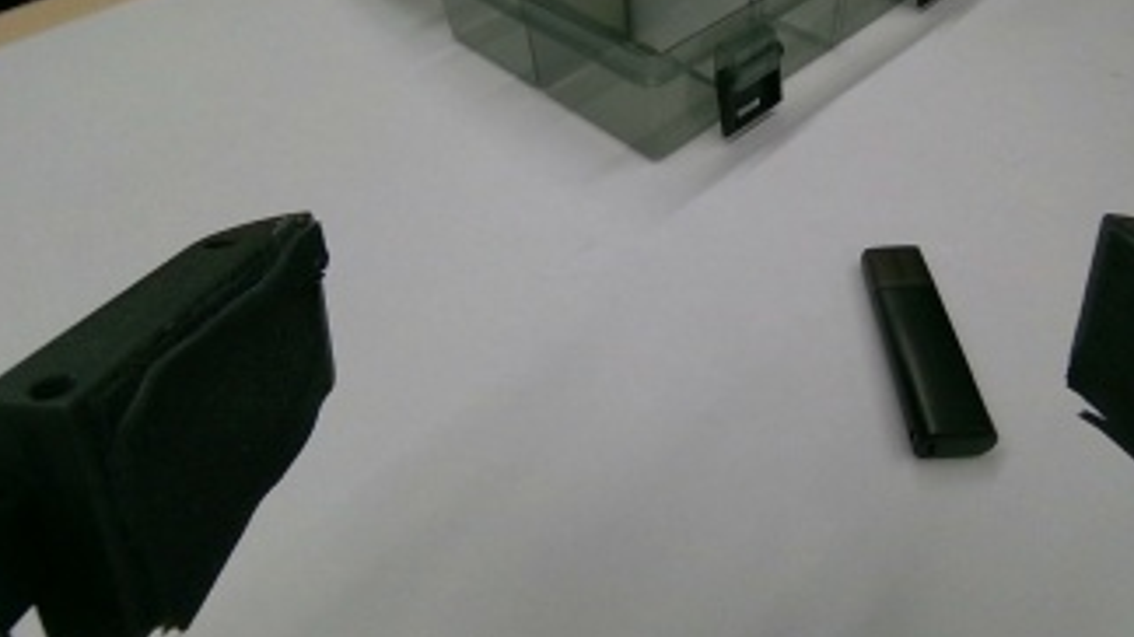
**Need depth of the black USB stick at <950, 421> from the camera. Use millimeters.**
169 mm

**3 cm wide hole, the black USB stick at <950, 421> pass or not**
yes

